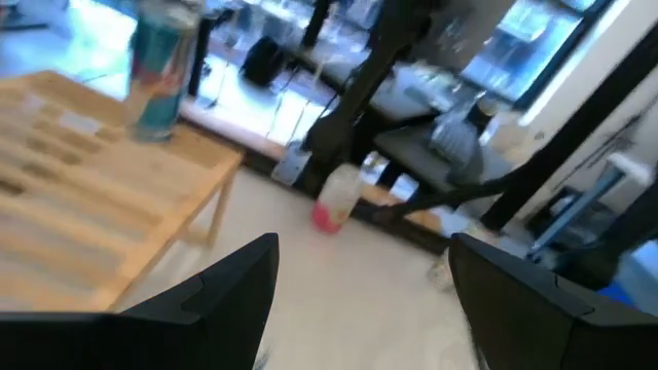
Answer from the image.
### Give me the depth of the teal can at (159,72). (in feet) A rough figure will do. Answer in JSON.
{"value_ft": 1}

### Does point (225,76) or point (131,208) sit farther from the camera? Answer in JSON.
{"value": "point (225,76)"}

### Does point (543,94) fall at a range of less than 5 feet from the camera? Answer in JSON.
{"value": false}

### Any idea how far point (387,316) is from point (543,94) in feet? A rough figure will do. Answer in JSON.
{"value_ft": 11}

### What distance is point (602,167) from the camera at in feet? A rough figure will do. Answer in JSON.
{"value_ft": 10}

### Guess how far point (533,49) is from the lens. (in feet) A rough figure will do. Answer in JSON.
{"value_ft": 10}

### Depth of point (387,316) from the viewer in feet? A rough figure will do. Answer in JSON.
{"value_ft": 2}

### Now find how far point (225,76) is from point (139,280). (in feet) A rough figure will do. Answer in JSON.
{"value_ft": 10}

